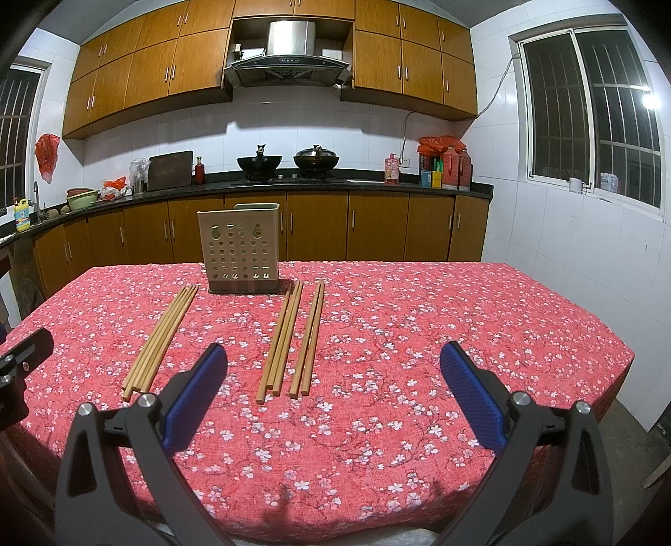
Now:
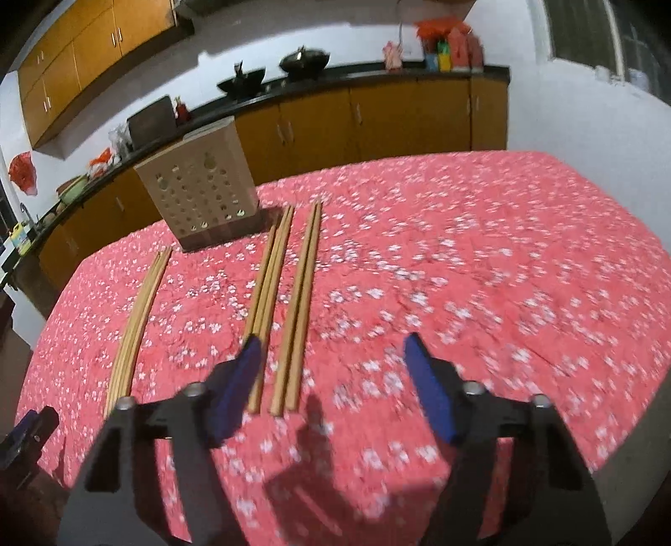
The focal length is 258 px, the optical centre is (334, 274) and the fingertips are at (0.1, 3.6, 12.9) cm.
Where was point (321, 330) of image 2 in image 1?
[324, 355]
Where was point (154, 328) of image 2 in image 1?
[184, 336]
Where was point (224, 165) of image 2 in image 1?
[267, 237]
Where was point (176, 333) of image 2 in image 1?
[207, 343]
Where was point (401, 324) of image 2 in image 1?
[377, 357]
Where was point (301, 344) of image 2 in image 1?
[311, 362]
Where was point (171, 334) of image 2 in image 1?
[202, 342]
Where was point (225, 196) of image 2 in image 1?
[259, 260]
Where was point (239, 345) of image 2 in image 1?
[264, 357]
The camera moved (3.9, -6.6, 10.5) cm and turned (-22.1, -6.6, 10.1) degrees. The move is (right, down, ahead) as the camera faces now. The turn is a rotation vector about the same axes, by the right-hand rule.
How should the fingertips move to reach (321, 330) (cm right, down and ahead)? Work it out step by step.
Same point in image 1: (324, 355)
Lens distortion: small
Without the rotation = (324, 355) rotated by (22.1, 6.6, -10.1) degrees = (359, 251)
Disparity in y = 251 - 330 = -79 px
Pixels from centre = 251 - 274 = -23 px
Depth = (focal length * move down - pixels from centre * move ahead) / disparity = (258 * (-6.6) - (-23) * 10.5) / (-79) = (-1702.8 - (-241.5)) / (-79) = -1461.3 / (-79) = 18.5 cm
Right of the camera = (x - centre x) * depth / focal length = (321 - 334) * 18.5 / 258 = -0.9 cm
Down from the camera = (y - centre y) * depth / focal length = (330 - 274) * 18.5 / 258 = 4.0 cm
From the fingertips = (right, down, depth) - fingertips = (-0.9, 4.0, 18.5) - (0.1, 3.6, 12.9) = (-1.0, 0.4, 5.6) cm
Between the fingers? no
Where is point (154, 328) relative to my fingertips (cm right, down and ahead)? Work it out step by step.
Same point in image 1: (184, 336)
Lens distortion: too large to triangulate
Estimated depth ~ 22.5 cm
Right of the camera ~ -19.5 cm
Down from the camera ~ 5.9 cm
From the fingertips = (right, down, depth) - fingertips = (-19.5, 5.9, 22.5) - (0.1, 3.6, 12.9) = (-19.6, 2.3, 9.6) cm
Between the fingers? no
